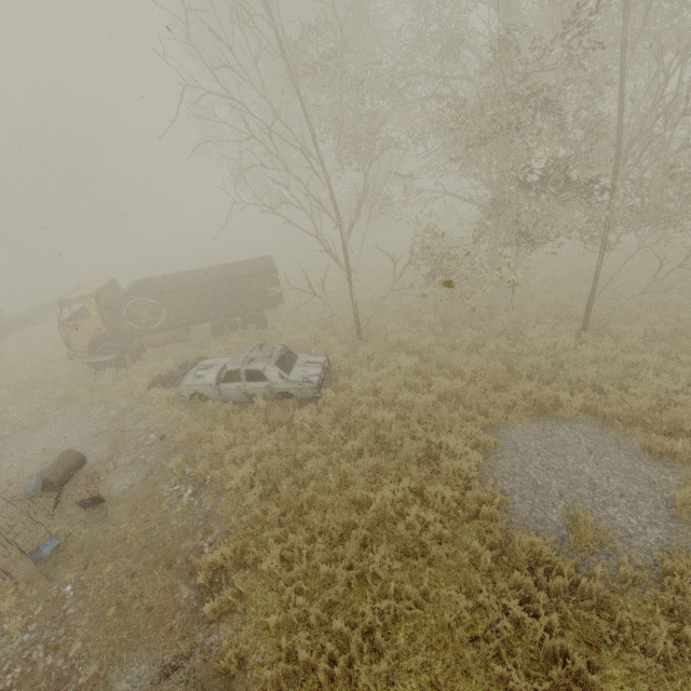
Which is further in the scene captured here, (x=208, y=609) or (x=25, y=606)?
(x=25, y=606)

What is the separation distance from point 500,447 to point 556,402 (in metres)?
2.25

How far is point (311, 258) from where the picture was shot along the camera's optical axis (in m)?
23.9

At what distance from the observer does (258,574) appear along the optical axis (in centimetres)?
573

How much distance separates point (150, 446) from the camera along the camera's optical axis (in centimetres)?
899

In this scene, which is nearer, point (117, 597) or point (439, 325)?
point (117, 597)

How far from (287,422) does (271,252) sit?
20611 millimetres

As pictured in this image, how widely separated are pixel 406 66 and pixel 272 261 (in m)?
8.49

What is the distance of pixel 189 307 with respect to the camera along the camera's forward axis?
1320 cm

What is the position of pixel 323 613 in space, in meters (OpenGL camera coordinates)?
(-0.32, -3.88, -4.99)

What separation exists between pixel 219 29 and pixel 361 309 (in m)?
16.5

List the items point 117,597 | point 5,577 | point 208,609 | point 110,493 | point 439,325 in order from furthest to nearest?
point 439,325
point 110,493
point 5,577
point 117,597
point 208,609

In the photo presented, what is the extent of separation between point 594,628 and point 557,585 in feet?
1.88

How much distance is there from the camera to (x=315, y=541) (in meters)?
6.11

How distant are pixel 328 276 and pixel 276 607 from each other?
53.0ft

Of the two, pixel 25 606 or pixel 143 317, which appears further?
pixel 143 317

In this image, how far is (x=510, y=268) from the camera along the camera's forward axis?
10062 millimetres

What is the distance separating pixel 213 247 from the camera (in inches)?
1252

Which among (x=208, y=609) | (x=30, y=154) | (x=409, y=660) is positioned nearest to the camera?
(x=409, y=660)
